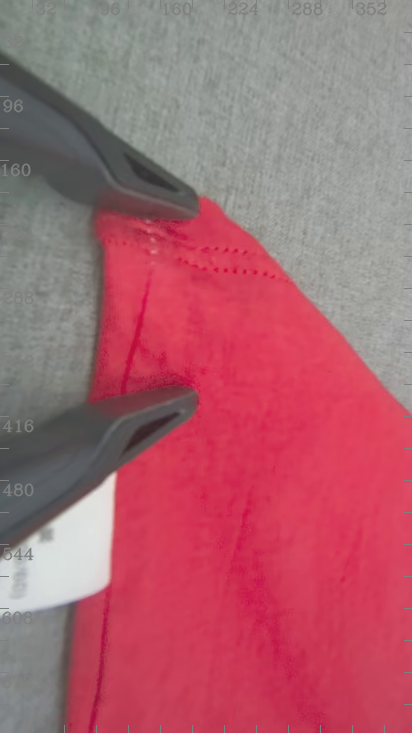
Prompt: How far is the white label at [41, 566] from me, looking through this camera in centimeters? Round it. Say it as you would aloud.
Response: Nine centimetres

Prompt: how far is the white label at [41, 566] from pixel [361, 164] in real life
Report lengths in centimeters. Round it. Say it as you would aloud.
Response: Fourteen centimetres

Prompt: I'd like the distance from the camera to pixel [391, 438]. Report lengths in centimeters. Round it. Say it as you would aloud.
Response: Sixteen centimetres

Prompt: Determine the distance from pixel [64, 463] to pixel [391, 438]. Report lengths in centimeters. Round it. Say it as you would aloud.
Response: Twelve centimetres

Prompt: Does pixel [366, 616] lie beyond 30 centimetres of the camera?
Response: No

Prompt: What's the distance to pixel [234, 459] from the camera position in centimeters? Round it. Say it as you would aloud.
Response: Twelve centimetres

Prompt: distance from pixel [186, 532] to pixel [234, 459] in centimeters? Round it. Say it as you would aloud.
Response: Two centimetres

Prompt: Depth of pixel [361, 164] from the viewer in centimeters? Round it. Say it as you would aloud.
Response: Fourteen centimetres

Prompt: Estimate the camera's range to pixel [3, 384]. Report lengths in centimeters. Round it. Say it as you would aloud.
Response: Nine centimetres

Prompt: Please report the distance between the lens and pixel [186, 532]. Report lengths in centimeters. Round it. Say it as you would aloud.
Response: Eleven centimetres

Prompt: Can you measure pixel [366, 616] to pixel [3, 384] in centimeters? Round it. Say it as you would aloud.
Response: Fourteen centimetres

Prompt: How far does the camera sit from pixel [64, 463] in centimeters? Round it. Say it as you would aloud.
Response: Seven centimetres

